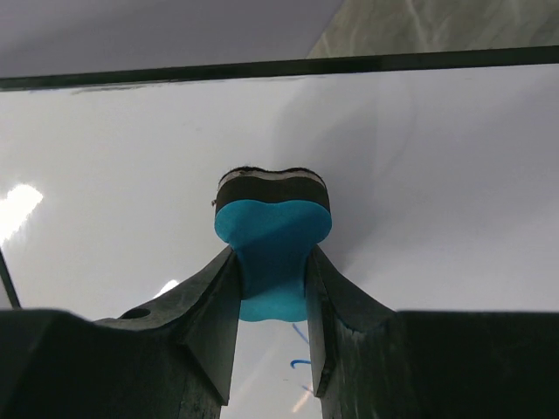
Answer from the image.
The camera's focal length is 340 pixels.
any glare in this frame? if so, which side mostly yes, mostly on the left
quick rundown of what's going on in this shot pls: A dark two-jaw gripper is holding a blue-handled eraser with a dark pad over a glossy white board. A few blue marker strokes show near the jaws, and a dark edge runs across the top of the board.
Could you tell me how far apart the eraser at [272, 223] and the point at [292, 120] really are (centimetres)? 4.5
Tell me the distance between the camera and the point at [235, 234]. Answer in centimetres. 11.4
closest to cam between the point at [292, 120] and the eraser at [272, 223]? eraser at [272, 223]
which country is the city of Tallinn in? Tallinn is in Estonia.
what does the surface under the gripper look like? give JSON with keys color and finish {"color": "white", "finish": "glossy"}
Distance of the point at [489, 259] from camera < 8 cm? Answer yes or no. no
